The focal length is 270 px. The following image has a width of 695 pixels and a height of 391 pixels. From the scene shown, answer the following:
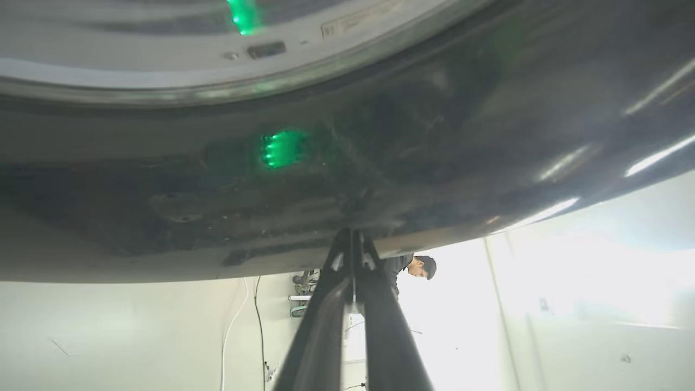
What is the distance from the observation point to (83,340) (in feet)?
1.29

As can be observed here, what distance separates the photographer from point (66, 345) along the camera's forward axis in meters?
0.37

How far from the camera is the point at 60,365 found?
0.35 metres

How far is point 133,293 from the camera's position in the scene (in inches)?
20.86

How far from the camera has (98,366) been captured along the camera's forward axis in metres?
0.41
